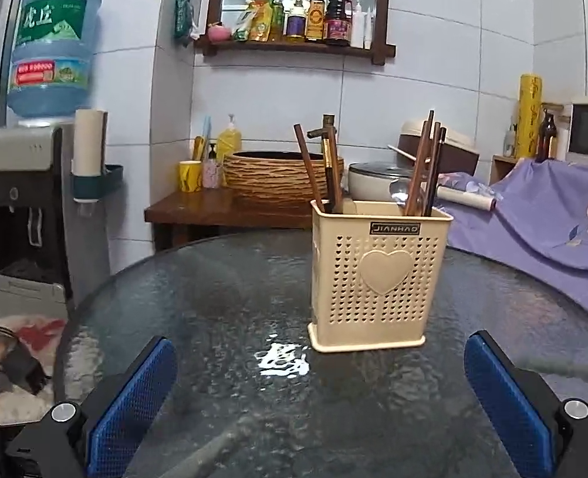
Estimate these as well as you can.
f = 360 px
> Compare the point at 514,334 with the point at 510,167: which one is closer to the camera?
The point at 514,334 is the nearer one.
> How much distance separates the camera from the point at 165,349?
Estimated at 0.106m.
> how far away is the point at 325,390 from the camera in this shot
Maybe 0.324m.
